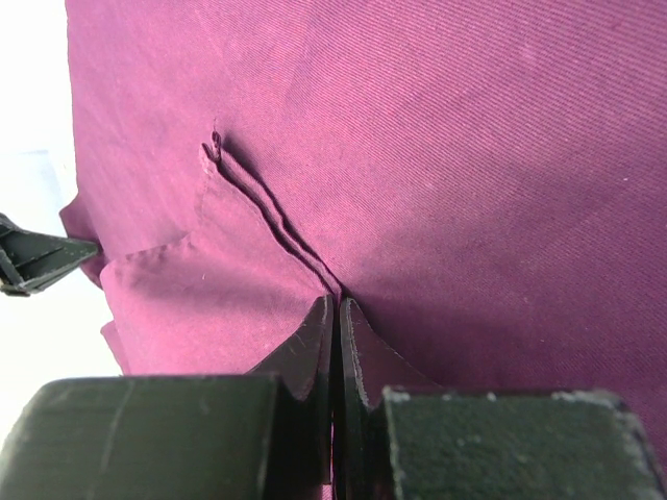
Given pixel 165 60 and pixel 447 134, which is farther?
pixel 165 60

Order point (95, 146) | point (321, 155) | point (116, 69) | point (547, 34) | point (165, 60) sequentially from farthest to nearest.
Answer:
point (95, 146), point (116, 69), point (165, 60), point (321, 155), point (547, 34)

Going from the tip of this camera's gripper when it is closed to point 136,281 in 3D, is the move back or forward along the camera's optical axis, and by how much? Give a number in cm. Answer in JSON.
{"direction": "forward", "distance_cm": 9.1}

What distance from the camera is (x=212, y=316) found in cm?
20.0

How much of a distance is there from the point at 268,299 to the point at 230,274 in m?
0.031

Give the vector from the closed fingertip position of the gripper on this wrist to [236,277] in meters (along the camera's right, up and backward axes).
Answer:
(-0.049, 0.008, -0.046)

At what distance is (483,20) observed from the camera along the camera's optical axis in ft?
0.264

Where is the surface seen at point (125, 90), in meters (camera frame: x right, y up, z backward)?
(-0.129, 0.099, -0.242)

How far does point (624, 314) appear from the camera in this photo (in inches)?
3.16

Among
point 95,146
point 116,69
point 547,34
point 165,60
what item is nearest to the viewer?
point 547,34

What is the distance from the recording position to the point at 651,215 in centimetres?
7.1

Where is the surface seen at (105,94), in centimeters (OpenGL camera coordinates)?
(-15.8, 10.9, -27.2)

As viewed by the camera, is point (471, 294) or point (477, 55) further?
point (471, 294)

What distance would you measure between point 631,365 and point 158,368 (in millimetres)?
237

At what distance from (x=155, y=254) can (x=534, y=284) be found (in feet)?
0.703

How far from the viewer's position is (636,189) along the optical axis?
0.071m

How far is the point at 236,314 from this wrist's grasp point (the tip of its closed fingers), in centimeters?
6.2

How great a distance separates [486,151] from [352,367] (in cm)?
5.5

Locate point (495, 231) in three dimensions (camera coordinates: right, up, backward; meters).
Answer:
(0.036, 0.006, -0.095)

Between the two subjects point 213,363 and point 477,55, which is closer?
point 477,55

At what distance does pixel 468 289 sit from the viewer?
4.21 inches

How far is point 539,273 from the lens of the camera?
91 mm

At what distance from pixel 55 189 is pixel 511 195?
2.276ft

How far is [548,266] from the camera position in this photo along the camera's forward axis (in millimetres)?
88

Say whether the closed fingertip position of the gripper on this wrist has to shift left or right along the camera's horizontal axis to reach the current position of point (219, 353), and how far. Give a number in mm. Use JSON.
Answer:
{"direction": "left", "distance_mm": 59}

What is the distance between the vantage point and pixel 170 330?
22.3cm

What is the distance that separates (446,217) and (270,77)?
7.8cm
